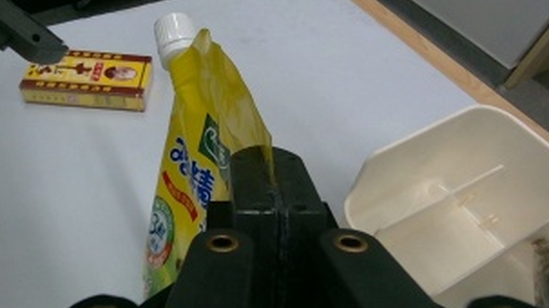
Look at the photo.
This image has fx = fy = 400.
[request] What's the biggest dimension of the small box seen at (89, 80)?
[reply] Maybe 4.9 in.
